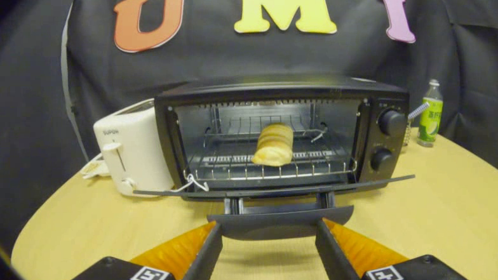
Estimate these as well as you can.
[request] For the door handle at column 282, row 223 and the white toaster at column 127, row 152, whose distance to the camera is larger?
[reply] the white toaster
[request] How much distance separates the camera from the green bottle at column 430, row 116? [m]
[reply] 0.376 meters
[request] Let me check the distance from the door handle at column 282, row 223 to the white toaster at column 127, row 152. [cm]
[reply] 24.9 centimeters
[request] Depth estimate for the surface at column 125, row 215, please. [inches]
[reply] 10.7 inches
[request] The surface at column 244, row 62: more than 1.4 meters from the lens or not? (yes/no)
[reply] no
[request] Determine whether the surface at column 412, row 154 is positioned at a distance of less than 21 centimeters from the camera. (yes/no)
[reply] no
